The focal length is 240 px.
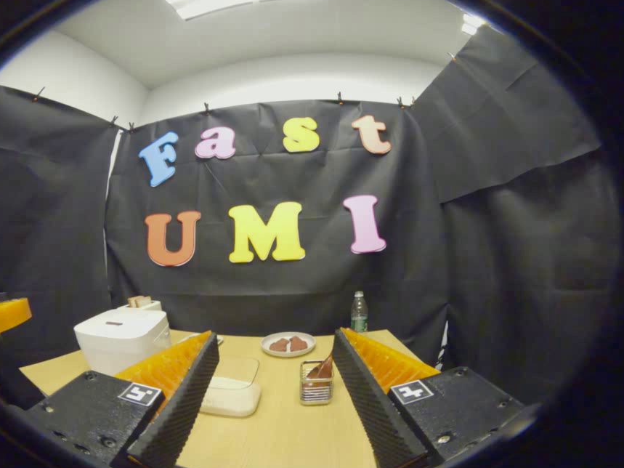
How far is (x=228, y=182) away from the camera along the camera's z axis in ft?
3.67

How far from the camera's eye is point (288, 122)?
1.20 meters

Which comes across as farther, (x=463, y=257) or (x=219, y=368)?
(x=463, y=257)

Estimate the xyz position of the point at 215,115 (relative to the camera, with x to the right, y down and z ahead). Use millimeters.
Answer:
(-553, -835, 1174)

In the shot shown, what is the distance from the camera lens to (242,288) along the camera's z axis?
102.4 centimetres

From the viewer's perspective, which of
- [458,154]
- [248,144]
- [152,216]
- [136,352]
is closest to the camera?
[136,352]

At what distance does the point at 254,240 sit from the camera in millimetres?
1078

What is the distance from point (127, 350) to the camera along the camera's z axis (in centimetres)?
37.1

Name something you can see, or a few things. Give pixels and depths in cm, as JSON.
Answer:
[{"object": "rice cooker", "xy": [121, 336], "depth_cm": 37.8}, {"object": "chopstick holder", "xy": [316, 384], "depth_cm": 43.0}]

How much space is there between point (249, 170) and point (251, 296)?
717 mm

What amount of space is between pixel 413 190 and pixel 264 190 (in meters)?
0.77

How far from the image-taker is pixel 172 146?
111.2 cm

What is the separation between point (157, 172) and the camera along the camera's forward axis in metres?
1.07

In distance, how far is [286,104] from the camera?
1215mm

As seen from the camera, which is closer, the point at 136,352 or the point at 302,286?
the point at 136,352

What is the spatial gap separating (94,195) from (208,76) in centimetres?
140.2

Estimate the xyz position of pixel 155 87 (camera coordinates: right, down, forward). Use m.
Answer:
(-1.351, -1.607, 1.390)

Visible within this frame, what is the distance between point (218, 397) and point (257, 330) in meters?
0.60
